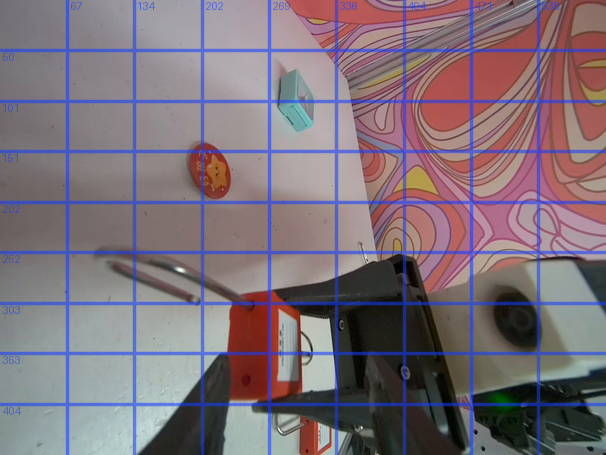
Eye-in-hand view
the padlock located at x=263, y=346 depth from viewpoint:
4 in
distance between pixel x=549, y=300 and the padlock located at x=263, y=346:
4 in
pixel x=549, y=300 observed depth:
3 in
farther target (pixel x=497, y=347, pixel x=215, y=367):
pixel x=497, y=347
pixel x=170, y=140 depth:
8 in
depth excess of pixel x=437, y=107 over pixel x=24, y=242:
22 in
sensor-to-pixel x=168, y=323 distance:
7 in
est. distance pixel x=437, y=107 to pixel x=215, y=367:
32 in
